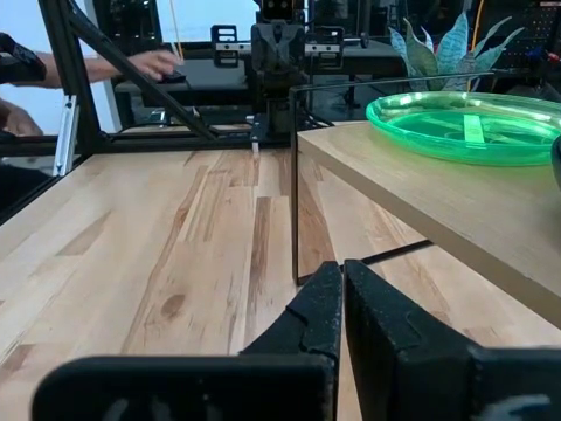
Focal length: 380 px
Pick the farther one: point [385, 263] or point [307, 180]. Answer: point [307, 180]
What's the distance to point [201, 240] from the camera position? Answer: about 442 mm
Please report the distance between the lens and point [255, 310]. Answer: about 332 mm
What's the spatial distance between point [255, 310] and point [511, 67]? Answer: about 2481 mm
Depth ordering question: point [199, 302] in front of point [511, 67] relative to the camera? (yes/no) Answer: yes
